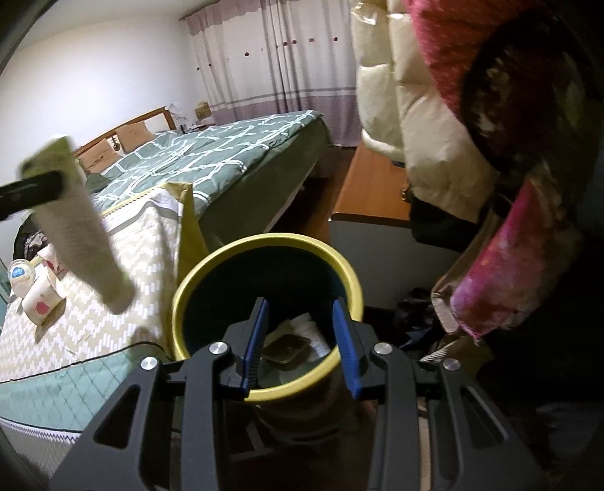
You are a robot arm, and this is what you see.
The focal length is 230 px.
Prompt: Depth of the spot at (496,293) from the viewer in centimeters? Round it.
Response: 13 cm

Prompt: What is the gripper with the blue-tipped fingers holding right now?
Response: Nothing; its jaws are open.

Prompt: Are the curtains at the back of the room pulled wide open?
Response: No, the curtains are drawn closed.

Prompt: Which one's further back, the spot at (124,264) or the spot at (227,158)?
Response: The spot at (227,158)

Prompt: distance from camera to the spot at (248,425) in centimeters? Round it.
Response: 58 cm

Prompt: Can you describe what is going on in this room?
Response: This is a bedroom with a bed under a green and white patterned cover and closed curtains behind it. In front, an open gripper with blue tips is over a round bin with a yellow rim that has some items inside. A patterned cloth-covered surface with paper cups is on the left, and clothes hang on the right.

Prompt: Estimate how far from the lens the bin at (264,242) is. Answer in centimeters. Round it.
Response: 34 cm

